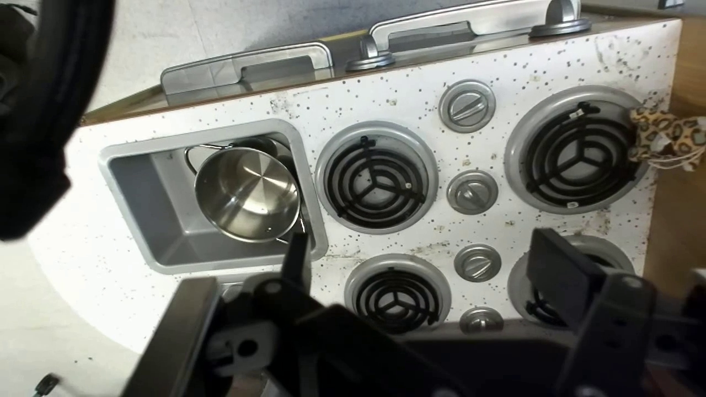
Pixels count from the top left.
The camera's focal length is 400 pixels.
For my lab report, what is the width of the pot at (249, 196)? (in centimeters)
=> 12.9 centimeters
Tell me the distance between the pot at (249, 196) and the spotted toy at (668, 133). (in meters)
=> 0.421 meters
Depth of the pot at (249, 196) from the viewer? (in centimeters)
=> 49.8 centimeters
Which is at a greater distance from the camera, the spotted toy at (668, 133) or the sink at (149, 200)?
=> The sink
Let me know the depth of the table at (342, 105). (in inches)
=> 15.6 inches
